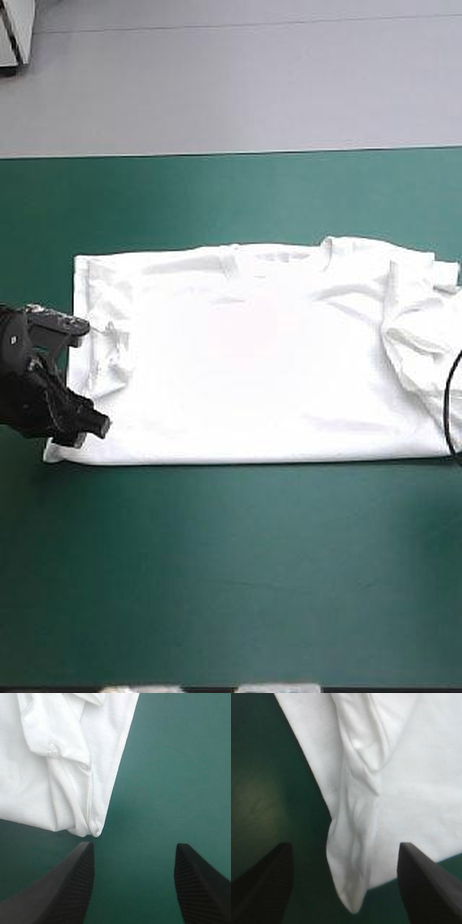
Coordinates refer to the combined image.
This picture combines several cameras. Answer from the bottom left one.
The gripper should point straight at the teal-green cover at (210, 765). How far must it move in each in-plane direction in millimeters? Use signs: + is left and up.
[-88, 10]
The teal-green cover at (210, 765): still ahead of the fingertips after they advance 400 mm in the direction they face?
No.
